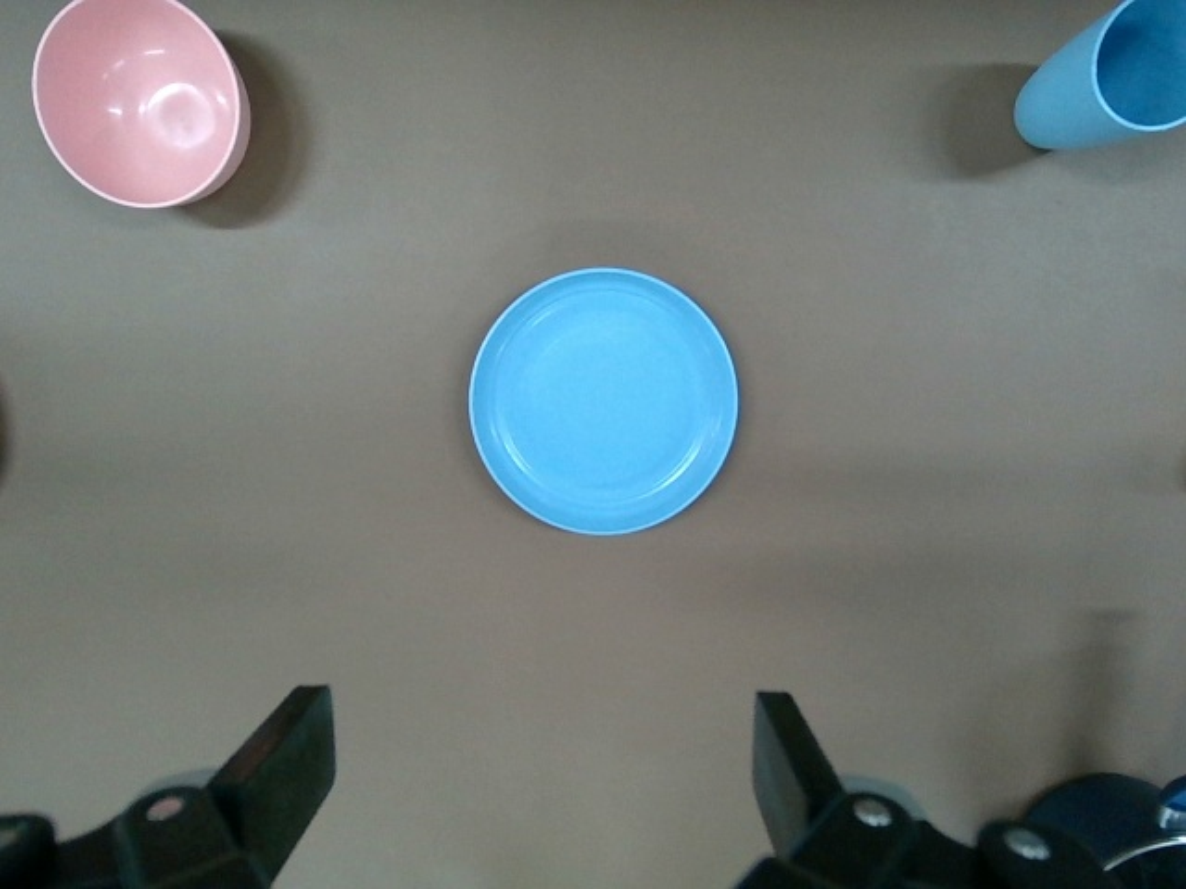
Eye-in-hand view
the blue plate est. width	199mm
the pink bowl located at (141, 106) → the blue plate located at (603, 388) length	385mm
